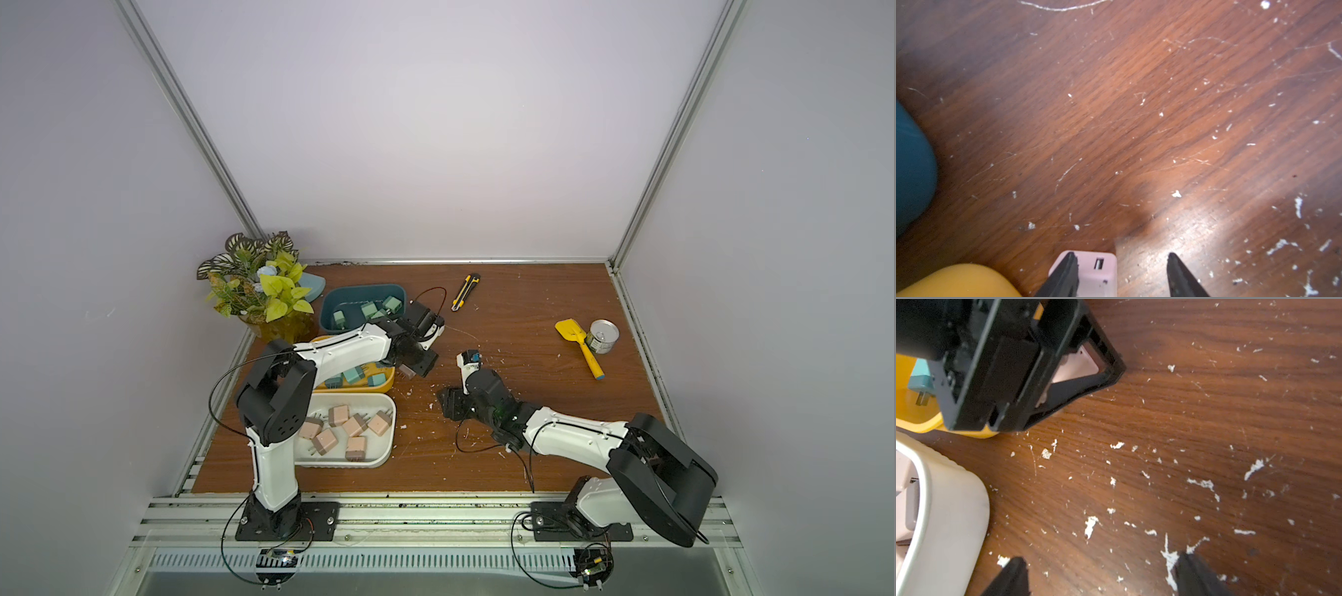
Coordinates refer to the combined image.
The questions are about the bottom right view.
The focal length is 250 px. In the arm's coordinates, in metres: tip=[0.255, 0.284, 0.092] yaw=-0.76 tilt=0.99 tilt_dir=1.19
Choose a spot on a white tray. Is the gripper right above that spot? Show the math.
White tray: pixel (954, 512)
Going straight down, the gripper lands at: (1155, 564)
Error right in the image ~ -0.134 m
Error up in the image ~ 0.029 m
Image right, in the arm's axes = (cos(yaw), sin(yaw)) = (cos(-0.76), sin(-0.76)) = (0.725, -0.689)
Image up, in the arm's axes = (-sin(yaw), cos(yaw)) = (0.689, 0.725)
Move = error right * image right + error up * image up = -0.134 * (0.725, -0.689) + 0.029 * (0.689, 0.725) = (-0.077, 0.113) m
Target = tip + move = (0.255, 0.284) + (-0.077, 0.113) = (0.178, 0.397) m
Distance to move = sqrt((-0.077)**2 + 0.113**2) = 0.137 m
Lined up (within 0.02 m)? 0.137 >= 0.02, so no
